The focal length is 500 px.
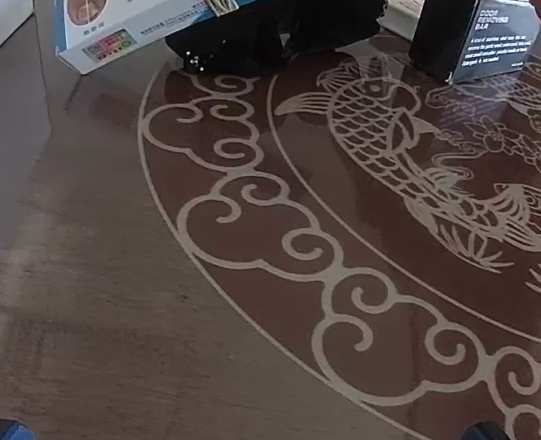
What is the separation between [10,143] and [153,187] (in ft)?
0.221

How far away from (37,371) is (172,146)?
102 millimetres

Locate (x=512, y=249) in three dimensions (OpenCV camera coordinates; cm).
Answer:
(9.3, 0.9, 17.8)

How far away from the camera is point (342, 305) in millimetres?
148

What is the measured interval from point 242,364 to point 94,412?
0.135 feet

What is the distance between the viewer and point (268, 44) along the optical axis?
226mm

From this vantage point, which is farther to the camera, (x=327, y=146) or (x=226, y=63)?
(x=226, y=63)

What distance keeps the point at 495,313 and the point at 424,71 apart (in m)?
0.165

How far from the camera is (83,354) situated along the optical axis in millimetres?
125

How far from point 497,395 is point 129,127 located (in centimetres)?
16.6

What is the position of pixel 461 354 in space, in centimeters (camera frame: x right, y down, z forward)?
(5.9, 3.9, 14.2)

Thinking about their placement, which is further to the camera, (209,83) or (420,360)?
(209,83)

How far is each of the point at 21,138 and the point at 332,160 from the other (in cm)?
12.6

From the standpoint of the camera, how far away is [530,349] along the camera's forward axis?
0.146 metres

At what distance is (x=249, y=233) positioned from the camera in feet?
0.537

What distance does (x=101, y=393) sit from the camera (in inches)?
4.64

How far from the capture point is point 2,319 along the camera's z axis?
128mm

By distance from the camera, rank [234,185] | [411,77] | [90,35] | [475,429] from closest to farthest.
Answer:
[475,429]
[234,185]
[90,35]
[411,77]

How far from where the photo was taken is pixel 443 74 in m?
0.259

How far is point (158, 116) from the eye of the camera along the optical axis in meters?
0.203

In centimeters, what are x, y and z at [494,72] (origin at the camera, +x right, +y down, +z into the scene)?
(14.1, -9.6, 28.4)

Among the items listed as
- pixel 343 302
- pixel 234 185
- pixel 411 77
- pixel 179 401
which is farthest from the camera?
pixel 411 77

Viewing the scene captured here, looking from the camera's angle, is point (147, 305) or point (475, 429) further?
point (147, 305)
